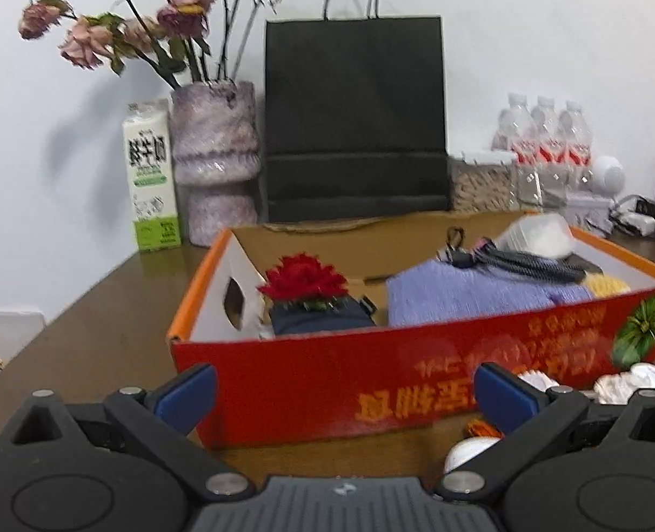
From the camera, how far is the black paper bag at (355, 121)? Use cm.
About 53.3 centimeters from the camera.
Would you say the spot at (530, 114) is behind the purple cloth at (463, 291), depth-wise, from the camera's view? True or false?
true
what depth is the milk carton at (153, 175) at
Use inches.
The camera is 22.3 inches from the milk carton at (153, 175).
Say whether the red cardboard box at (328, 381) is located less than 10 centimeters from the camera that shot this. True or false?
false
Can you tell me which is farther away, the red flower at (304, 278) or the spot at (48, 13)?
The spot at (48, 13), by depth.
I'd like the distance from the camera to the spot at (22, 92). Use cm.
It's roughly 59.5 centimeters from the lens.
